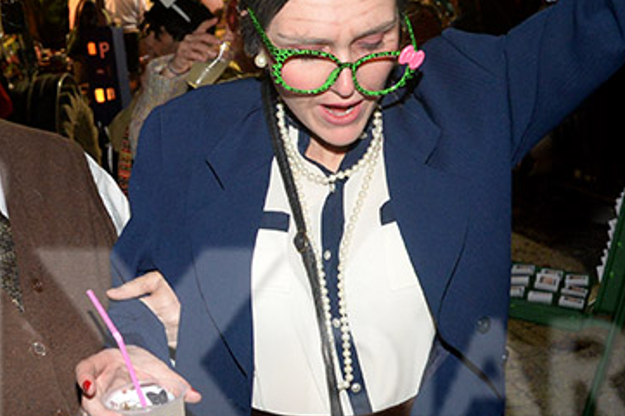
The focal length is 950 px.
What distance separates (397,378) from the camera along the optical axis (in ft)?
6.31

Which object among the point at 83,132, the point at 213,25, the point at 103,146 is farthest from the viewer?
the point at 103,146

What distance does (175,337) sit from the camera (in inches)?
77.9

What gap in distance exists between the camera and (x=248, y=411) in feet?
6.16

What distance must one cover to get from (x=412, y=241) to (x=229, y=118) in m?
0.48

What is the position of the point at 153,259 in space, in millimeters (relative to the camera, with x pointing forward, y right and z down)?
(1973, -336, 108)

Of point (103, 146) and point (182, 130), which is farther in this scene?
point (103, 146)

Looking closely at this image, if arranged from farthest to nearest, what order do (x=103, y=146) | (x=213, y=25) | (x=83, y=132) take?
(x=103, y=146) > (x=83, y=132) > (x=213, y=25)

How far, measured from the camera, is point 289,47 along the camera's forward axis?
1800mm

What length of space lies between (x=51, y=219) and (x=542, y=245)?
7.76m

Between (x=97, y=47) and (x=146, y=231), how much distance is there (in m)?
8.37

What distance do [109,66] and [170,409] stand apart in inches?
343

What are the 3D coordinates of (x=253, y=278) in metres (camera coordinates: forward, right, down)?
(1.89, -0.12, 0.14)

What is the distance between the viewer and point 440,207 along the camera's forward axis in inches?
72.0

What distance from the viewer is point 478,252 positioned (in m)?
1.83

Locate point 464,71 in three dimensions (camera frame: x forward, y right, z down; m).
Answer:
(1.95, 0.29, -0.27)

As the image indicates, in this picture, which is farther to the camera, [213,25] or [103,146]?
[103,146]

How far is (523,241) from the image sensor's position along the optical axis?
944 centimetres

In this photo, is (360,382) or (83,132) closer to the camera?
(360,382)

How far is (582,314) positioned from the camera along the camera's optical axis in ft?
13.5

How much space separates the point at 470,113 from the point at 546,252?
734 centimetres

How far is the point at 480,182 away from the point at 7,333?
95cm

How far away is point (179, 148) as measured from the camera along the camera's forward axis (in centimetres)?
197
